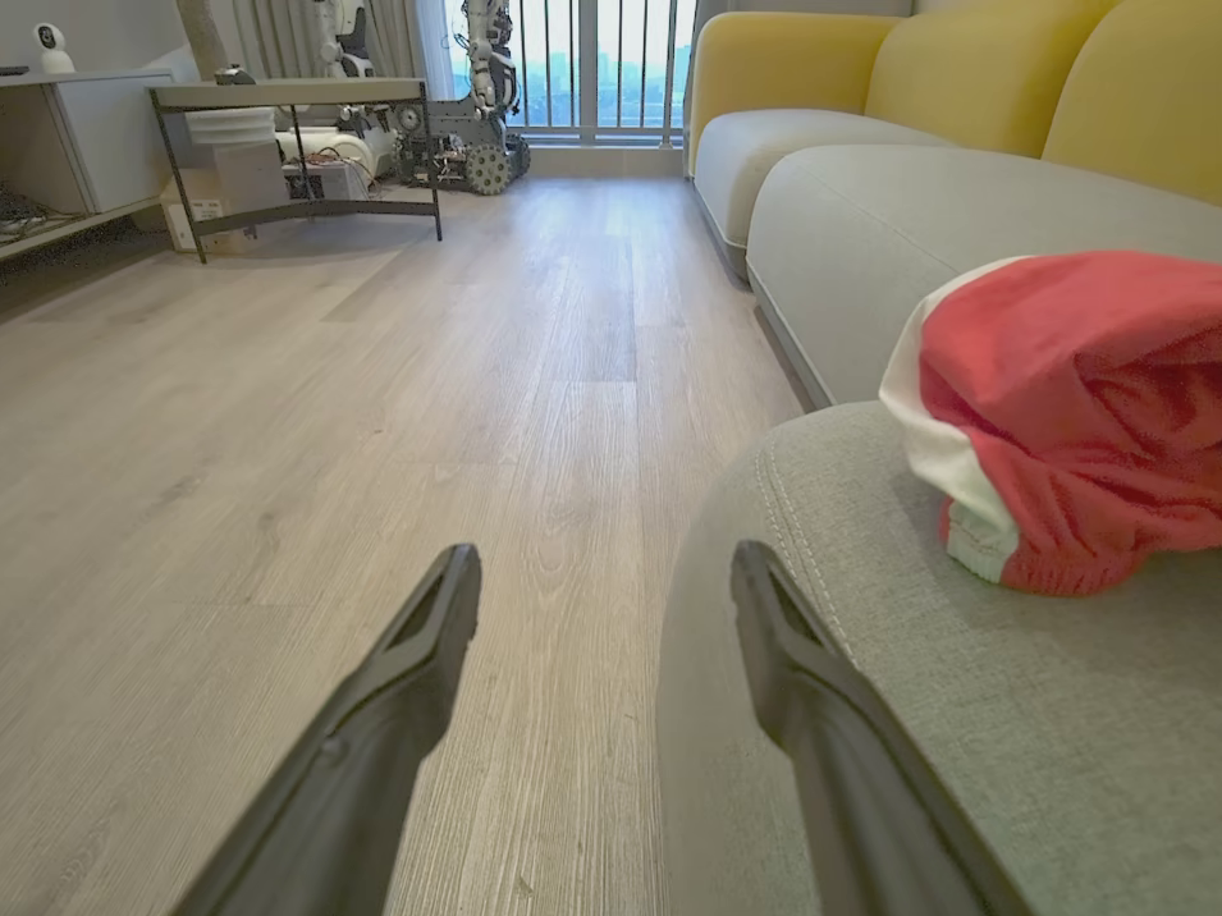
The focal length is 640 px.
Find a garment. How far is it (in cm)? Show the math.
Location: (1144, 411)
Edge pixels: (1147, 554), (1160, 256)
Size in the image = √((1160 − 1147)² + (554 − 256)²) = 298 px
True size ≈ 8.7 cm
Depth = focal length × true size ÷ size in the image = 640 × 8.7 ÷ 298 = 18.7 cm
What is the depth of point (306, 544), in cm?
80.0
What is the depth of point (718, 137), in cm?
206.8
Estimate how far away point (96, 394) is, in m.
1.17
